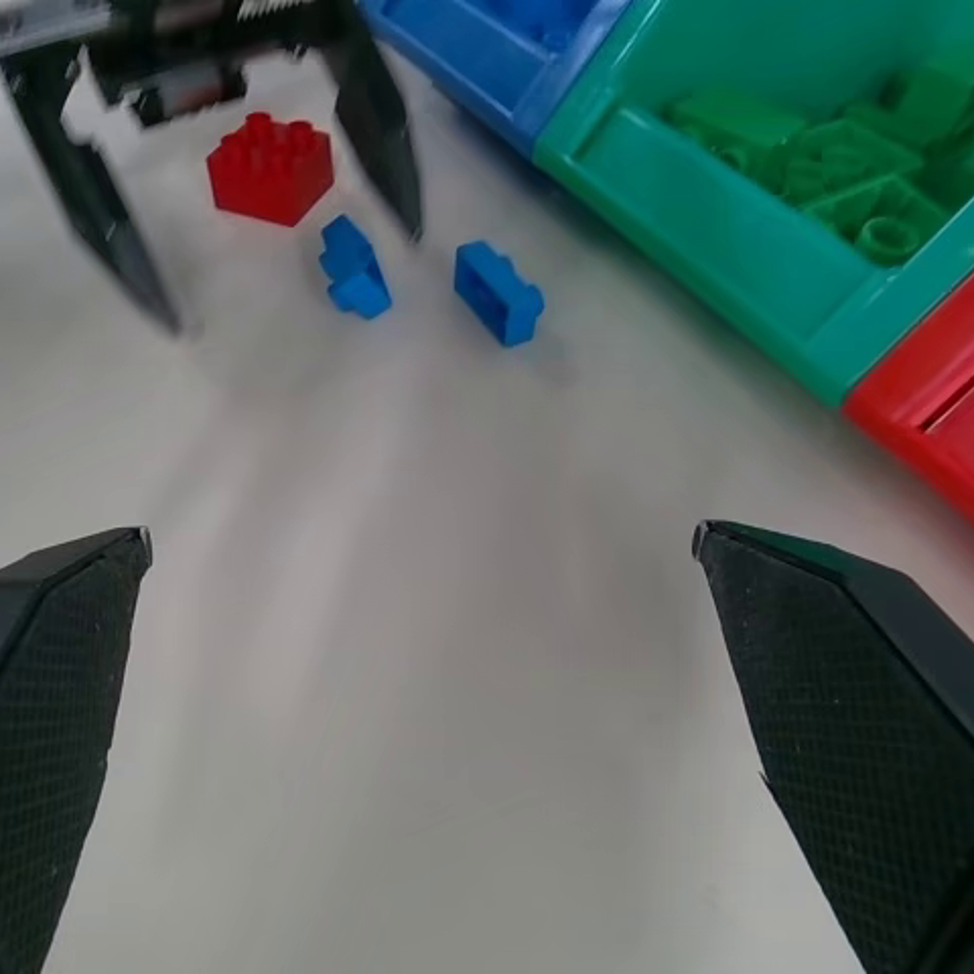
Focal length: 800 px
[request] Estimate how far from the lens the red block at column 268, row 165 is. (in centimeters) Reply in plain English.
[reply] The camera sees the red block at column 268, row 165 at a depth of 25.4 centimeters.
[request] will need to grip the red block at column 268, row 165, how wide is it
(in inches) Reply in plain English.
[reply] Side to side, the width of the red block at column 268, row 165 is about 1.6 inches.
